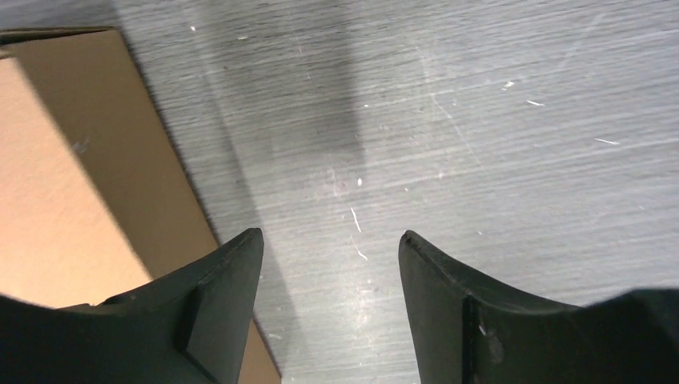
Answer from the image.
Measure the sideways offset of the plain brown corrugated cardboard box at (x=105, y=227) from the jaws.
Approximately 0.08 m to the left.
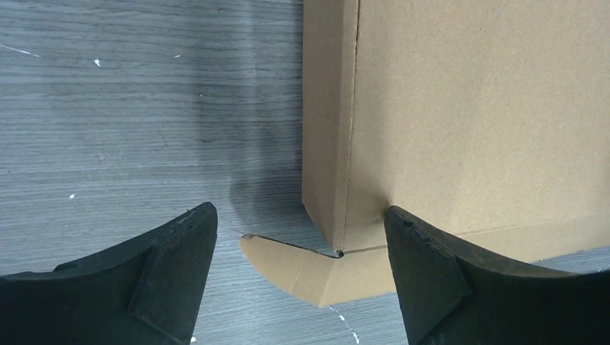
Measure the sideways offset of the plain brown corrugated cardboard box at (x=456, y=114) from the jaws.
Approximately 0.07 m to the right.
